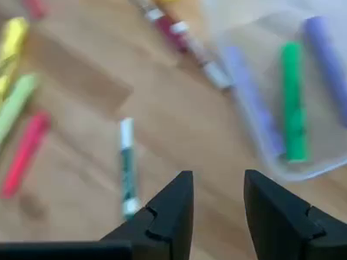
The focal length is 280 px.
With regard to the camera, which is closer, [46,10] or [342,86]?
[342,86]

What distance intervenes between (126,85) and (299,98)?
0.174 meters

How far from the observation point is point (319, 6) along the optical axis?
0.975 feet

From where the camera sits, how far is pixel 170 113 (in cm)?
28.4

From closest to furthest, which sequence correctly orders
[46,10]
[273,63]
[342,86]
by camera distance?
[342,86]
[273,63]
[46,10]

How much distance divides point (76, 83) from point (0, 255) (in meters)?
0.291

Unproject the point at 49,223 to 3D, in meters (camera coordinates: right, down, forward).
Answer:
(-0.115, 0.087, 0.268)

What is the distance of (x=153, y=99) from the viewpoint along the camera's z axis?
0.290m

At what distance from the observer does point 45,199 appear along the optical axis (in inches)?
10.82

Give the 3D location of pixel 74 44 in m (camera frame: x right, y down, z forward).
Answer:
(-0.110, -0.096, 0.323)

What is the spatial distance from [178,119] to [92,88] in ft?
0.324

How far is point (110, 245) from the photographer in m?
0.036

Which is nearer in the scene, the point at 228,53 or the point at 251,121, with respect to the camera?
the point at 251,121

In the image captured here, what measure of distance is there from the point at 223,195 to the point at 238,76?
122 mm

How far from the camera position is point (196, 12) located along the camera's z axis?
31.5 cm

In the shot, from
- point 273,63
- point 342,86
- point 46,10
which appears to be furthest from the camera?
point 46,10

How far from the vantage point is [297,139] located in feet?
0.804

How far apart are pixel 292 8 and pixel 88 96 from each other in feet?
0.788

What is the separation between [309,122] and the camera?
26.2 cm

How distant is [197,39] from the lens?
0.998ft

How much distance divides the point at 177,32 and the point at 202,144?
123mm

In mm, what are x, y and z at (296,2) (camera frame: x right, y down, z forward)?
(137, -141, 302)

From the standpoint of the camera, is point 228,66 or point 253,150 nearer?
point 253,150
